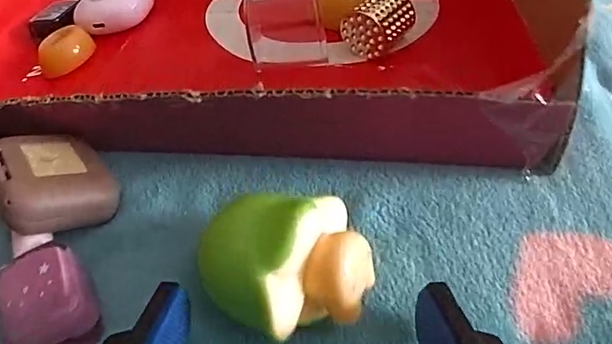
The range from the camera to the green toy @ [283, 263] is 4.4 inches.
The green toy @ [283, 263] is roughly 1.8 inches across.
